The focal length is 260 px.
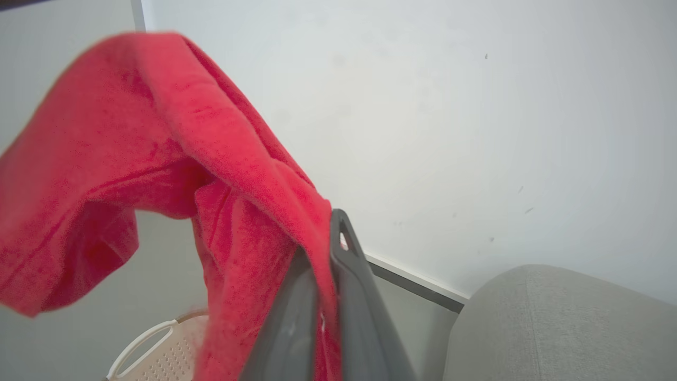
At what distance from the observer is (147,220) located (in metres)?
0.89

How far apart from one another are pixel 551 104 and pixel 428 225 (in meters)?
0.32

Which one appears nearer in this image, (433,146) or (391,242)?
(433,146)

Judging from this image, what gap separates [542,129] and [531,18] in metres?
0.18

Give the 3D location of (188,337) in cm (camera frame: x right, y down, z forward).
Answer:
(-25.9, 21.9, 43.1)

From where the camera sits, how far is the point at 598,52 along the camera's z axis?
0.35 m

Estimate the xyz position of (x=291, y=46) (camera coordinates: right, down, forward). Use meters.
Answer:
(-0.110, -0.389, 0.597)

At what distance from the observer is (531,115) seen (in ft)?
1.41

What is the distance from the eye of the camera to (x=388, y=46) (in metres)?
0.50

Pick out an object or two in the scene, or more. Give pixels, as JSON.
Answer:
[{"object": "cloth", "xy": [159, 142]}]

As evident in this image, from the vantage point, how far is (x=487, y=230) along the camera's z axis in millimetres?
547

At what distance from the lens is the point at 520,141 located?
0.45m

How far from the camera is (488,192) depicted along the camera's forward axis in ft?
1.69

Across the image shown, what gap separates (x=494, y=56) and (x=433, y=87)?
10.8 centimetres

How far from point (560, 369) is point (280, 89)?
749 millimetres

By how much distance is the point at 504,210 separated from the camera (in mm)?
513

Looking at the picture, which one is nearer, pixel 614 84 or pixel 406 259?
pixel 614 84

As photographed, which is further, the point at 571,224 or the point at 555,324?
the point at 571,224
